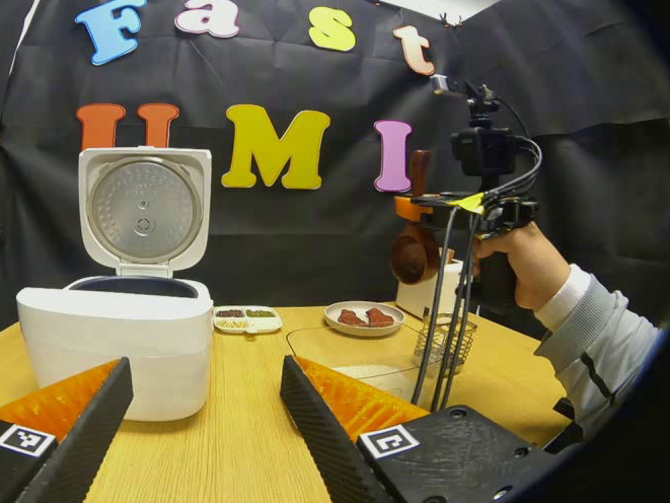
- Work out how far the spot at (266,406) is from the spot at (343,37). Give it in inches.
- roughly 47.4 inches
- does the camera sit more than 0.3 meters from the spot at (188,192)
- yes
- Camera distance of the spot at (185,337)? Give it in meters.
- roughly 0.277 meters
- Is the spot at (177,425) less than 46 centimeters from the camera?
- yes
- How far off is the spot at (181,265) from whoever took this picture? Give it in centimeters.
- roughly 50.5 centimeters
